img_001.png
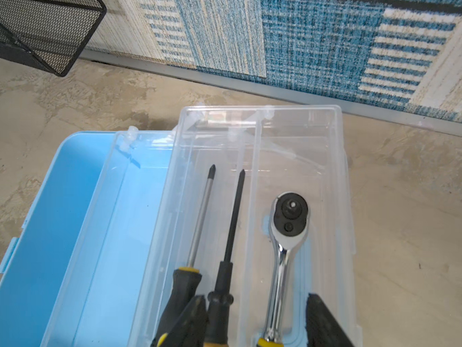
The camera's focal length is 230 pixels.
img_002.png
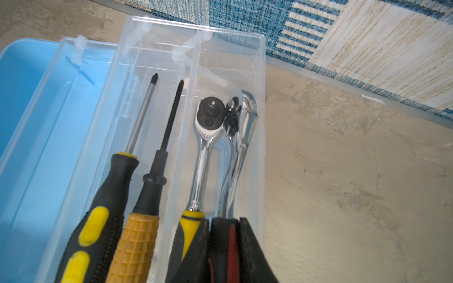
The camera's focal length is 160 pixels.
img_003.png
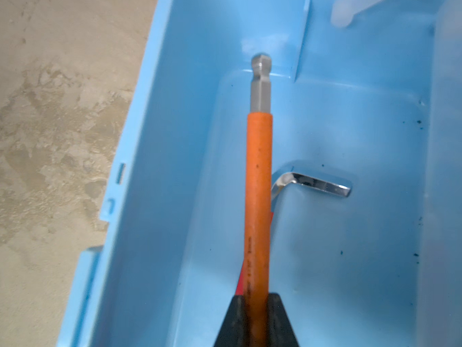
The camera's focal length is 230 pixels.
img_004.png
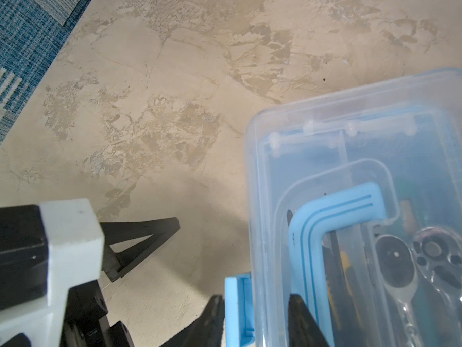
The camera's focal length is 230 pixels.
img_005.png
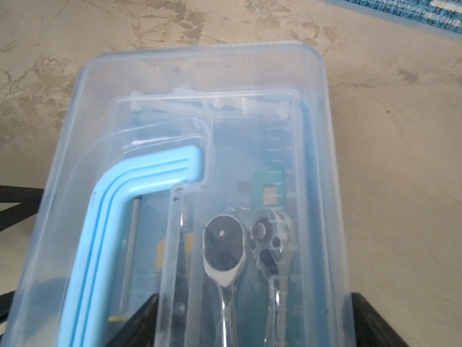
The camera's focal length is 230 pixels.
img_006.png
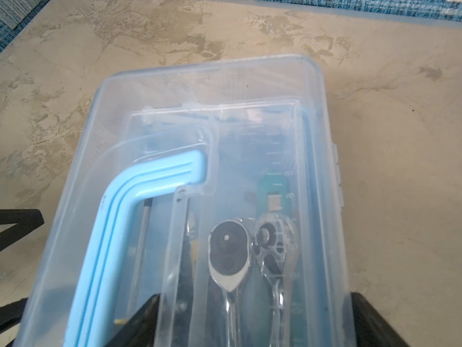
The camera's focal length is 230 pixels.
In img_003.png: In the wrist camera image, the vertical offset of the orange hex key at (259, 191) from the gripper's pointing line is 4.4 centimeters up.
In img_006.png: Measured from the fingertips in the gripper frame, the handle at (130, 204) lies 6.6 centimeters to the left, 2.0 centimeters up and 4.5 centimeters forward.
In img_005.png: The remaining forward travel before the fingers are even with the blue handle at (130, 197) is 3.9 centimeters.
